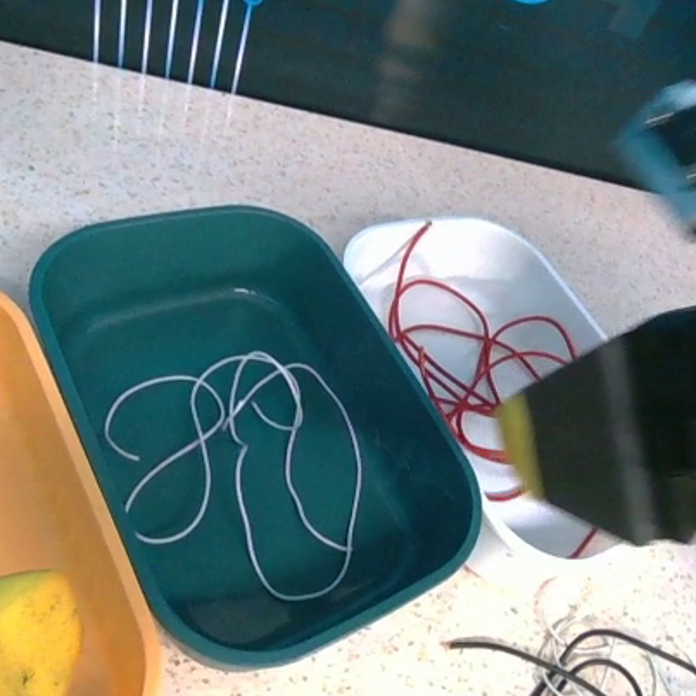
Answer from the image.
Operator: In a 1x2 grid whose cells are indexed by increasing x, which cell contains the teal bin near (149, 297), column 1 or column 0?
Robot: Column 0.
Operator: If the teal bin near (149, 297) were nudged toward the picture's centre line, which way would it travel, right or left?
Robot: Right.
